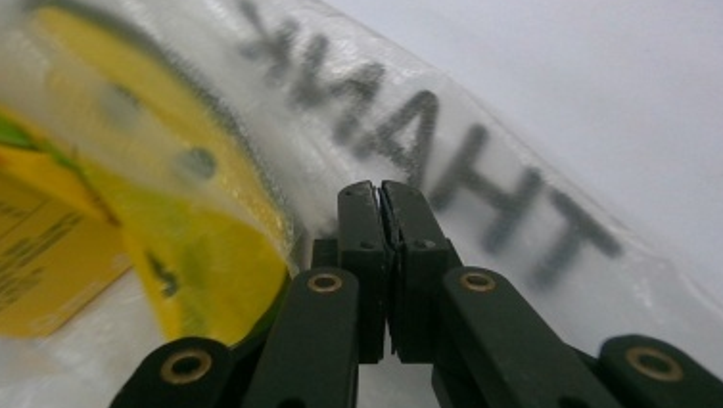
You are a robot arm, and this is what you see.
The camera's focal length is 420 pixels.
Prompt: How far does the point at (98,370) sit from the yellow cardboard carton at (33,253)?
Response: 39 mm

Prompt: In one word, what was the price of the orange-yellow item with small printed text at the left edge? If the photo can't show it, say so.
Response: Unknown

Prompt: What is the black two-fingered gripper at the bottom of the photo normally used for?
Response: It is used for grasping and picking up objects.

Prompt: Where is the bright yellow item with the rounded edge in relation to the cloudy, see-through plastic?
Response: The yellow item is under the cloudy plastic and shows through it.

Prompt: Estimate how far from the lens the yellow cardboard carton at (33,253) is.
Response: 91 mm.

